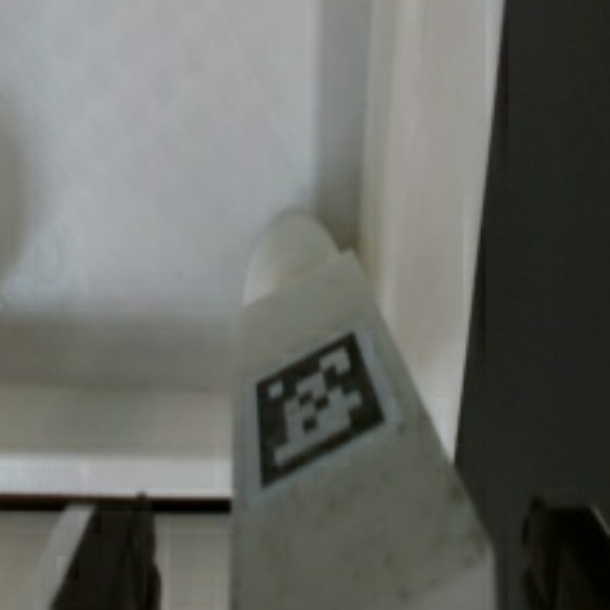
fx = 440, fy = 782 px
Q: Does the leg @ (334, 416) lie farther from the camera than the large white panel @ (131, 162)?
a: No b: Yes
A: a
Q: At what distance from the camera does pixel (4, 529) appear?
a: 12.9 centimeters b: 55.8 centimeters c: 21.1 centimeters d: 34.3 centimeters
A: a
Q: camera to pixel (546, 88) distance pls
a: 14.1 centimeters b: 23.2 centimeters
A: a
